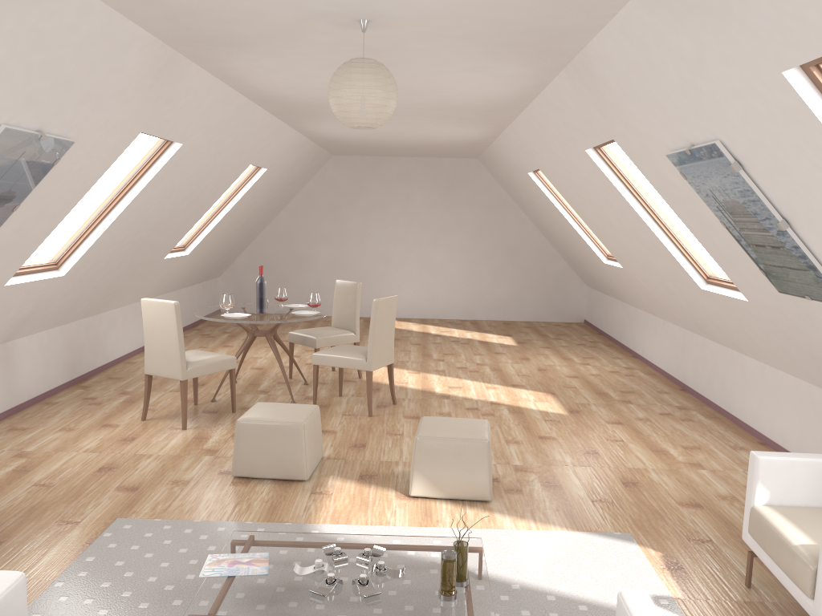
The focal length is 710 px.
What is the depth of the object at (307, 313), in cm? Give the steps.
Endpoints: (290, 313), (320, 313)
Real size ≈ 27.1 cm
Apparent size = 320 - 290 = 30 px
Depth = focal length · real size / apparent size = 710 · 27.1 / 30 = 641.4 cm
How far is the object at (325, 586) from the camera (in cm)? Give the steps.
Endpoints: (318, 595), (338, 577)
Real size ≈ 11.2 cm
Apparent size = √((338 - 318)² + (595 - 577)²) = 27 px
Depth = focal length · real size / apparent size = 710 · 11.2 / 27 = 294.5 cm
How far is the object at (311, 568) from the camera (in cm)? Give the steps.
Endpoints: (293, 569), (328, 564)
Real size ≈ 15.0 cm
Apparent size = √((328 - 293)² + (569 - 564)²) = 35 px
Depth = focal length · real size / apparent size = 710 · 15.0 / 35 = 304.3 cm
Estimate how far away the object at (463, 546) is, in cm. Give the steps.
Endpoints: (483, 515), (460, 587)
Real size ≈ 30.6 cm
Apparent size = √((483 - 460)² + (587 - 515)²) = 76 px
Depth = focal length · real size / apparent size = 710 · 30.6 / 76 = 285.9 cm
